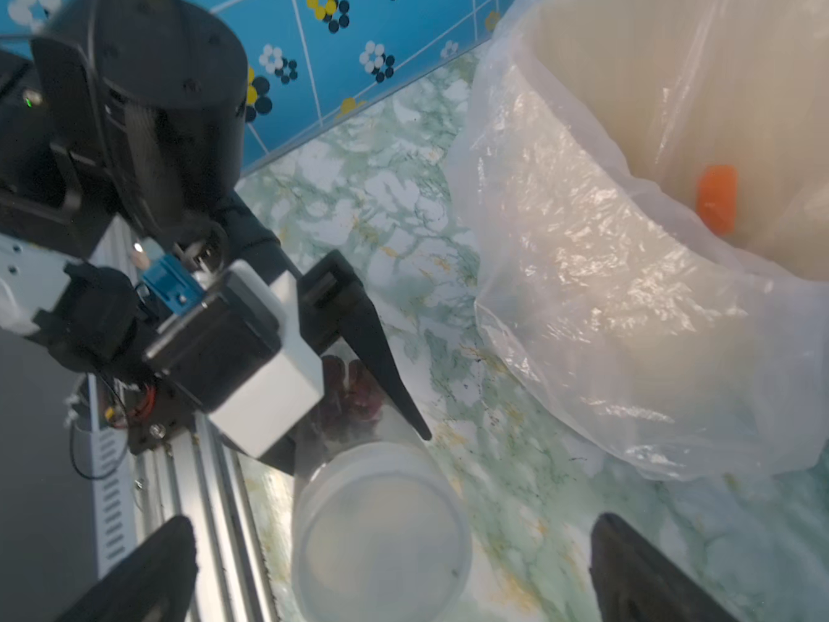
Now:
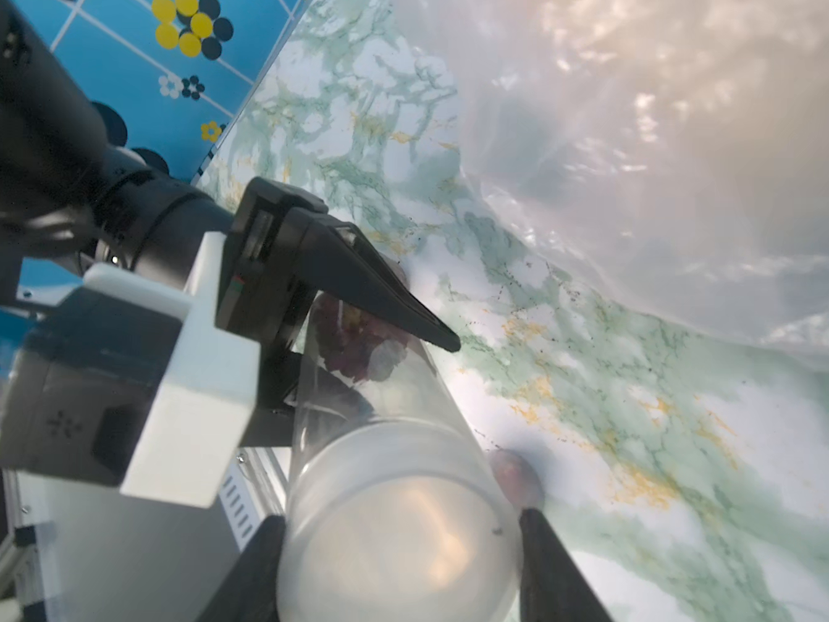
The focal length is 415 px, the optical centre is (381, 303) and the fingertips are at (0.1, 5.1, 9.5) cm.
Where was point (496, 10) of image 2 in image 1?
[533, 237]
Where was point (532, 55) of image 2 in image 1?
[546, 267]
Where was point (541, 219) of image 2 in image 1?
[521, 351]
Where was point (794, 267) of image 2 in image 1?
[644, 415]
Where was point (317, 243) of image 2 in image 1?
[361, 313]
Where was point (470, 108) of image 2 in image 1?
[493, 271]
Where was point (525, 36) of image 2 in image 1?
[546, 256]
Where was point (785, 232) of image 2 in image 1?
[644, 397]
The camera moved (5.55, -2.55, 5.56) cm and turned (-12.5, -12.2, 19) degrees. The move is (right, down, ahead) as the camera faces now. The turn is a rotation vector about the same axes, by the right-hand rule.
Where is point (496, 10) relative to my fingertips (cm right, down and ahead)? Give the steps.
In image 1: (533, 237)
Lens distortion: small
Corrected for the turn = (533, 237) rotated by (12.5, 12.2, -19) degrees = (606, 55)
Shift in x = 606 - 496 = 110 px
Pixels from centre = 606 - 381 = 225 px
Depth = (focal length · move right - pixels from centre · move ahead) / shift = (415 · 5.55 - 225 · 5.56) / 110 = (2303.25 - 1251) / 110 = 1052.25 / 110 = 9.6 cm
Right of the camera ≈ 2.6 cm
Down from the camera ≈ -6.3 cm
Offset = (right, down, depth) - fingertips = (2.6, -6.3, 9.6) - (0.1, 5.1, 9.5) = (2.5, -11.4, 0.1) cm
Is that point where the fingertips would close? no
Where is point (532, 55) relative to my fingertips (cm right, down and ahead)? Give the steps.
In image 1: (546, 267)
Lens distortion: small
Corrected for the turn = (546, 267) rotated by (12.5, 12.2, -19) degrees = (631, 84)
Shift in x = 631 - 532 = 99 px
Pixels from centre = 631 - 381 = 250 px
Depth = (focal length · move right - pixels from centre · move ahead) / shift = (415 · 5.55 - 250 · 5.56) / 99 = (2303.25 - 1390) / 99 = 913.25 / 99 = 9.2 cm
Right of the camera ≈ 3.3 cm
Down from the camera ≈ -5.1 cm
Offset = (right, down, depth) - fingertips = (3.3, -5.1, 9.2) - (0.1, 5.1, 9.5) = (3.2, -10.2, -0.3) cm
Is that point where the fingertips would close? no
